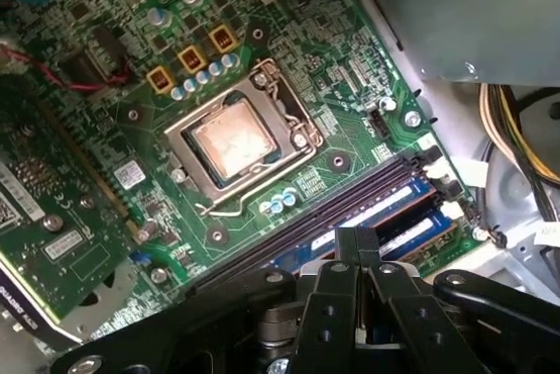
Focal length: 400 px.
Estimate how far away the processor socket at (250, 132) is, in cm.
20.0
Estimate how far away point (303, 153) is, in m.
0.200
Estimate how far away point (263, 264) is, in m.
0.205
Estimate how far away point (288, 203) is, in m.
0.201
